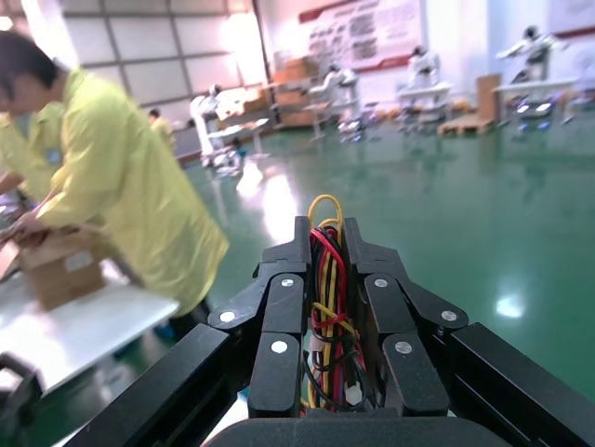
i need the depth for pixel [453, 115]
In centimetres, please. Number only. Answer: 697.6
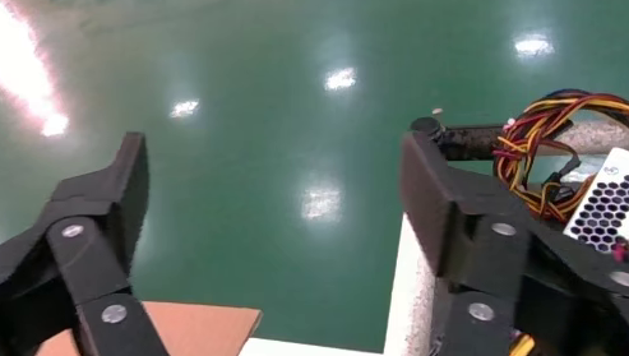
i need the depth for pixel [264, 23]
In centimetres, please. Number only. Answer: 272.2
